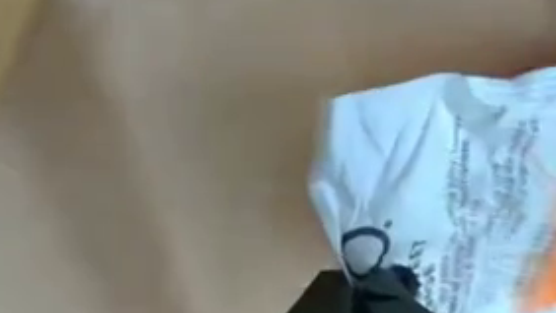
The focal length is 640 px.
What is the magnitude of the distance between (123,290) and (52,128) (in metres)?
0.038

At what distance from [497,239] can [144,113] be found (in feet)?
0.243

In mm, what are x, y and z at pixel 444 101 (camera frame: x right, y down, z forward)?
(30, -10, 116)

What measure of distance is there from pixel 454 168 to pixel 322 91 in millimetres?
29

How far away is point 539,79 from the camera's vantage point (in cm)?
11.7

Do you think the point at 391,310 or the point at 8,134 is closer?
the point at 391,310

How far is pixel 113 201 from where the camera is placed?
0.425 ft

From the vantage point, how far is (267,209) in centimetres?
13.3

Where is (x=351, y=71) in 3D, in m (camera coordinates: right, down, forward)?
(0.014, -0.016, 0.122)

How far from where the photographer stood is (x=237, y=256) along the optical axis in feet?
0.449

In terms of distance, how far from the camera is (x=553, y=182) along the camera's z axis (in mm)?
128

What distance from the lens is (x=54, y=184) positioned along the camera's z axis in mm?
127

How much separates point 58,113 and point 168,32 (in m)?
0.026

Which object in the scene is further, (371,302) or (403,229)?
(403,229)

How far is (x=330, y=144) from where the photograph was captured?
0.114 m

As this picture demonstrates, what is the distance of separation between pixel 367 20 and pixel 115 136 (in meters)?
0.052

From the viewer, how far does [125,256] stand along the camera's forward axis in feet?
0.443

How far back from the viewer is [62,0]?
11.4 centimetres

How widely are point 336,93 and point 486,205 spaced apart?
37mm

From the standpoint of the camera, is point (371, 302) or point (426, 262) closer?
point (371, 302)

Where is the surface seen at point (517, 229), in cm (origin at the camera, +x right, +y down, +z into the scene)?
(4.9, 1.5, 13.0)
